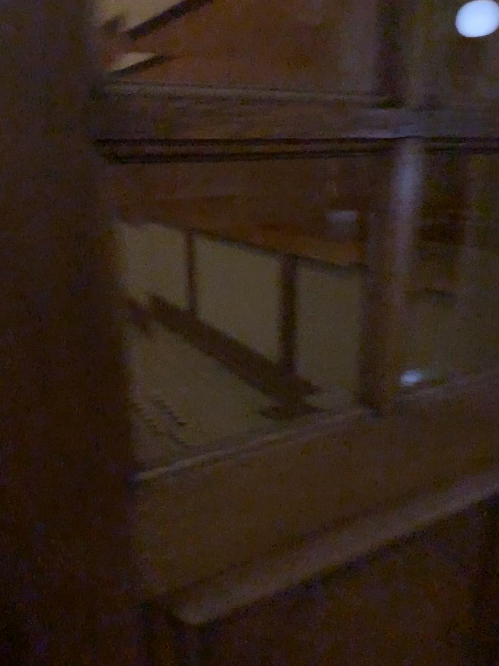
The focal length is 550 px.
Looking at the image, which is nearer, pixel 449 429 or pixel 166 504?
pixel 166 504

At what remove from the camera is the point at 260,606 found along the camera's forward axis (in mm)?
768

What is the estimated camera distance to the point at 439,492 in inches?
30.7

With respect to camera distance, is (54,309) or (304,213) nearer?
(54,309)

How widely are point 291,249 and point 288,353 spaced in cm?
56

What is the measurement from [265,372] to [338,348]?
2.20 feet

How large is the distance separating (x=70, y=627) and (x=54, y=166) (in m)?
0.48

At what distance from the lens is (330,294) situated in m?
2.53

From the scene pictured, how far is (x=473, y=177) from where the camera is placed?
0.62m

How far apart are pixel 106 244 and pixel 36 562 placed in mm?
315

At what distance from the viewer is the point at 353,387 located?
2.51 ft

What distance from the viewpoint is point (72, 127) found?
0.43 meters

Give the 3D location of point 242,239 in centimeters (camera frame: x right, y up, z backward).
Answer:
(-4, 48, -304)

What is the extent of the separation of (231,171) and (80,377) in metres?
2.73

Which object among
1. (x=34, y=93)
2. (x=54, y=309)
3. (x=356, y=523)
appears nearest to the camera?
(x=34, y=93)

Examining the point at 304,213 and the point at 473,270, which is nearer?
the point at 473,270

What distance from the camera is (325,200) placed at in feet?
7.82

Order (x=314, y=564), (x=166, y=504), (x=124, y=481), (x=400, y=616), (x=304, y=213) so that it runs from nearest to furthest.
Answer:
1. (x=124, y=481)
2. (x=166, y=504)
3. (x=314, y=564)
4. (x=400, y=616)
5. (x=304, y=213)

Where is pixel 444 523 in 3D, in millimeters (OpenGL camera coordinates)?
(299, -300, -841)

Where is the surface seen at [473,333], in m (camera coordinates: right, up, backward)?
(0.27, -0.01, -0.65)

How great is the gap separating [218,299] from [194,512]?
284 centimetres

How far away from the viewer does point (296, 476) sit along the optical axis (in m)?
0.70

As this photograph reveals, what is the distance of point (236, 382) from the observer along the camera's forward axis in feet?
11.2
